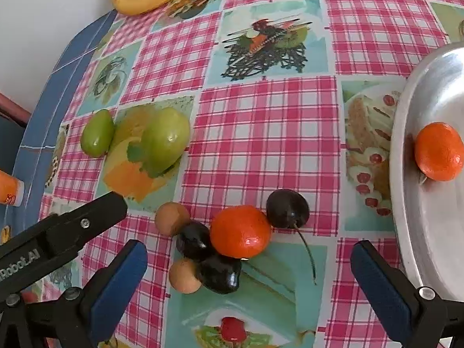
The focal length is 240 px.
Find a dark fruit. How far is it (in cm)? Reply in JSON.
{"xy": [194, 246], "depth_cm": 15.3}
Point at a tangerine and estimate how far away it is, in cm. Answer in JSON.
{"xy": [439, 148], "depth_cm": 10.8}
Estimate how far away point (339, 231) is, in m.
0.145
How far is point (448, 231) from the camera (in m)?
0.116
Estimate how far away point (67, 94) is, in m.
0.360
